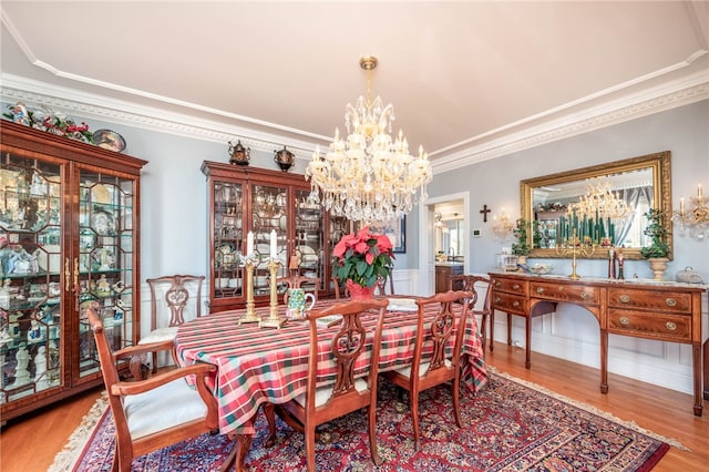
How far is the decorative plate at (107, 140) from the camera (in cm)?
277.5
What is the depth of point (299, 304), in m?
2.04
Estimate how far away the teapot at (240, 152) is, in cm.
330.1
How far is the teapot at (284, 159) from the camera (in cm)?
363.3
